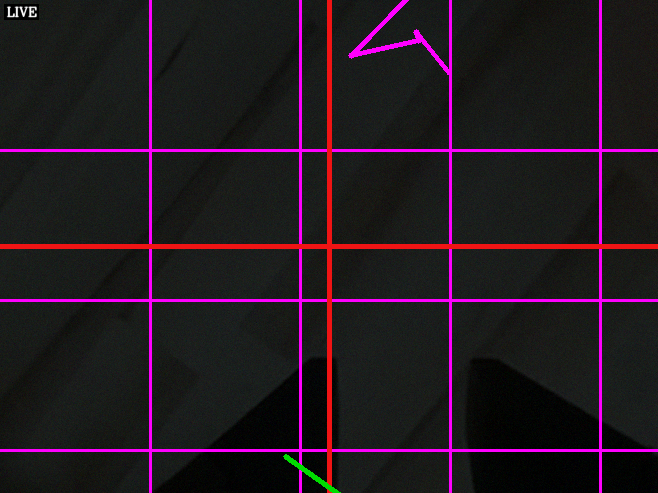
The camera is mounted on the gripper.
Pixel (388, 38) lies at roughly thirty-three centimetres from the camera.
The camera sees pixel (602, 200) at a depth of thirty-four centimetres.
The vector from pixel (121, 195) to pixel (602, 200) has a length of twenty-one centimetres.
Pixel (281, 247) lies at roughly thirty-four centimetres from the camera.
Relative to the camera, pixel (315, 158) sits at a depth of thirty-three centimetres.
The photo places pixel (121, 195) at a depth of thirty-three centimetres.
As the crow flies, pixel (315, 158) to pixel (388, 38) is six centimetres.
